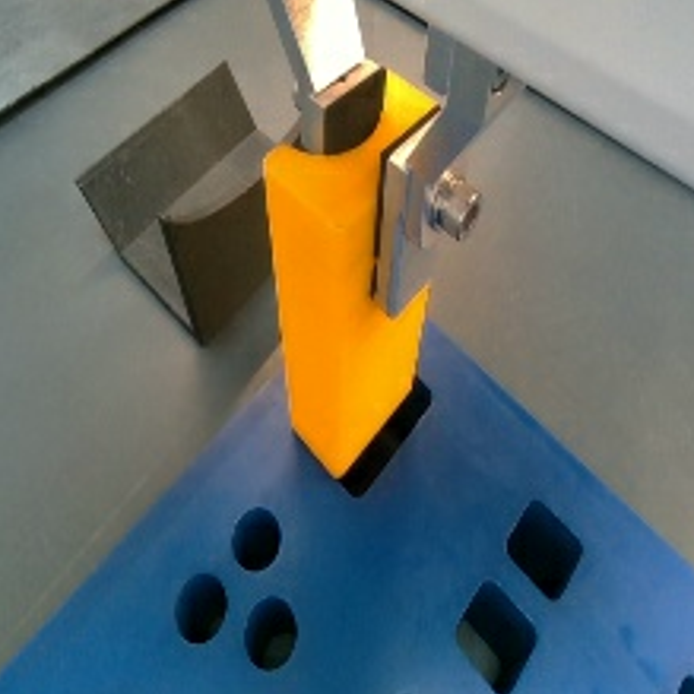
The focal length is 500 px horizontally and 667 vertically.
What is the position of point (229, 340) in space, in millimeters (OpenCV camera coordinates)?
(-68, -3, 289)

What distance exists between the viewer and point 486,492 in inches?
7.80

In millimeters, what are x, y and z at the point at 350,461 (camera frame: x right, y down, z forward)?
(1, 34, 195)

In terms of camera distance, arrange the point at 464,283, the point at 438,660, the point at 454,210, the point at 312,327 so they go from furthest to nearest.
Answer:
the point at 464,283, the point at 438,660, the point at 312,327, the point at 454,210

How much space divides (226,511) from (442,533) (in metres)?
0.084

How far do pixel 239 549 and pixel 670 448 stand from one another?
8.85 inches

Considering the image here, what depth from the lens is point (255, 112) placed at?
0.376 meters

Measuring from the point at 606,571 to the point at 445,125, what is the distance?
146 mm

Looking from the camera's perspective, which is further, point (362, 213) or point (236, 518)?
point (236, 518)

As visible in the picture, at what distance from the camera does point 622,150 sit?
363 mm

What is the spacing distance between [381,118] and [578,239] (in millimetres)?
235

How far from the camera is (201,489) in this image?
0.197m

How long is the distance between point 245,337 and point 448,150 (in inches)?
7.82

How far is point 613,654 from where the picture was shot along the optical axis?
17.3 centimetres

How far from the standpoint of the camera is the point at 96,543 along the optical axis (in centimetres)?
23.6

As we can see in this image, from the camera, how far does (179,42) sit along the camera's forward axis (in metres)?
0.415

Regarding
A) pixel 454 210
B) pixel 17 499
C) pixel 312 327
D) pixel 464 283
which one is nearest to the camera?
pixel 454 210

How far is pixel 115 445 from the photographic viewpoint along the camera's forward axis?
0.849ft

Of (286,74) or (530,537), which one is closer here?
(530,537)

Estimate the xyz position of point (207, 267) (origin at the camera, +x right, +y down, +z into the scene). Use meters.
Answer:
(-0.073, -0.031, 0.260)

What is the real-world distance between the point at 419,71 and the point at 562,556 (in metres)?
0.305

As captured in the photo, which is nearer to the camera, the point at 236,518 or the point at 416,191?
the point at 416,191

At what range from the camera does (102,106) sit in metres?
0.379
